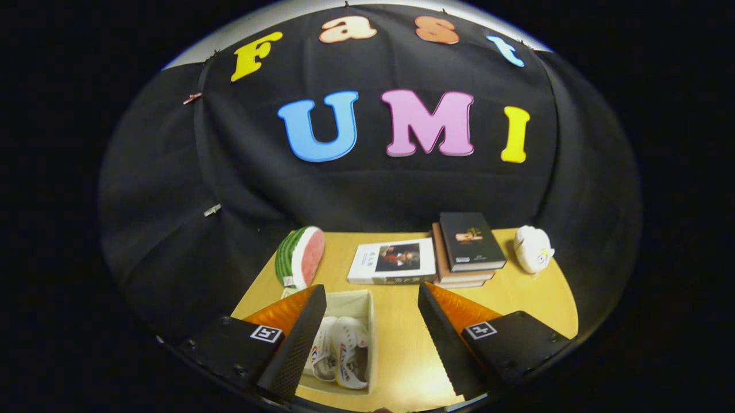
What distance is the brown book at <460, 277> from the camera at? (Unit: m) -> 0.465
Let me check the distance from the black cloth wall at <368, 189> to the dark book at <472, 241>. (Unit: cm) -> 47.7
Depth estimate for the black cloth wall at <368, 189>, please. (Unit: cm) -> 78.9
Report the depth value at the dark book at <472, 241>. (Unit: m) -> 0.524
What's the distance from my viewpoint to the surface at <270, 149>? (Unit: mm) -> 701
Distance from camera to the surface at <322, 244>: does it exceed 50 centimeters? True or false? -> True.
